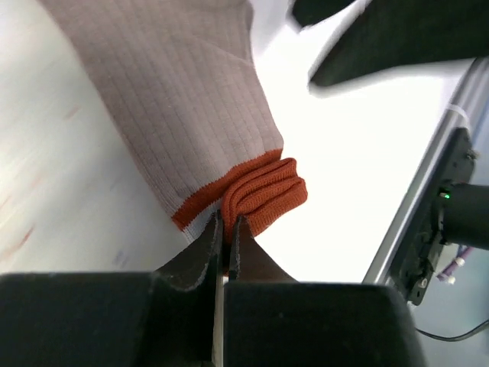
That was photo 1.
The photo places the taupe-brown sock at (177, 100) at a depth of 13.7 cm.
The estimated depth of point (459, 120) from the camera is 34.4 cm.
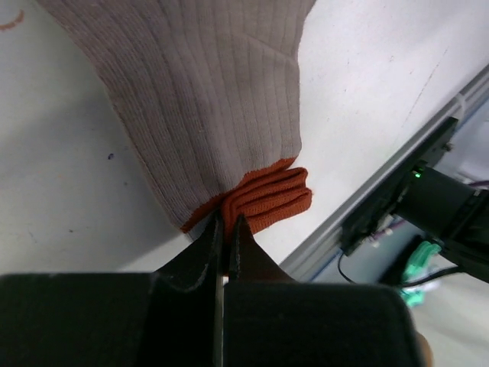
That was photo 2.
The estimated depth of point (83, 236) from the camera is 11.0 cm.
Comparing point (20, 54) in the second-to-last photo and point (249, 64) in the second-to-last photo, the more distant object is point (249, 64) in the second-to-last photo.
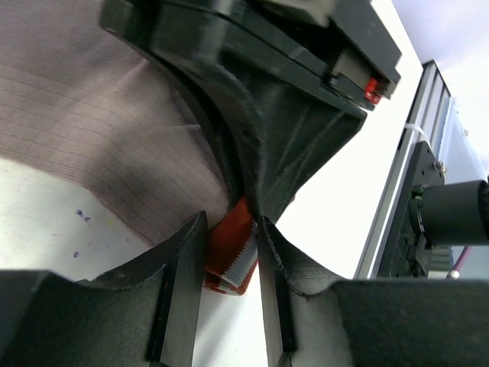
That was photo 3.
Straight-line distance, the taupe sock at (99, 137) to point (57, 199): 3.2 cm.
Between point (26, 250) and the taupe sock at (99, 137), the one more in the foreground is point (26, 250).
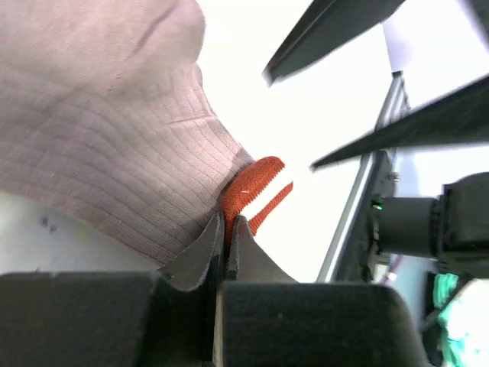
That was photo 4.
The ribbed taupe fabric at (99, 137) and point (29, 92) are 2.6 cm apart.
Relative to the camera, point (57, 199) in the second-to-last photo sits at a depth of 12.2 cm.
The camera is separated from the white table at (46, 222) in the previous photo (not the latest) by 11.8 cm.
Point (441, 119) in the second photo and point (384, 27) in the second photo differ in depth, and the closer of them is point (384, 27) in the second photo.
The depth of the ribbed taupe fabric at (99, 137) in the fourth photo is 11.3 cm.
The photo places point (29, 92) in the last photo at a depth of 9.5 cm.
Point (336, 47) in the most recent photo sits 11.7 cm from the camera.
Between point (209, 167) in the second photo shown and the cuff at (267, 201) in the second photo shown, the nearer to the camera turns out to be point (209, 167) in the second photo shown.
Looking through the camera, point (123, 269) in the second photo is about 13.3 cm away.
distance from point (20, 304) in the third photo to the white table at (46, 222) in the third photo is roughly 10.2 cm
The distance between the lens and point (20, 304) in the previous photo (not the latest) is 3.2 cm.
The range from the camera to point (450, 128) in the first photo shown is 33.3 cm.
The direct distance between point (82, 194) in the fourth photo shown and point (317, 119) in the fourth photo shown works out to 19.9 cm.
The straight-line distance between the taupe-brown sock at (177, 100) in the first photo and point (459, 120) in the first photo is 35.2 cm.
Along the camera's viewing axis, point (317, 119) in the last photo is 25.4 cm out.
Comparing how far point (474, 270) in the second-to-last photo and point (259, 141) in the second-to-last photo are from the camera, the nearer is point (259, 141) in the second-to-last photo.
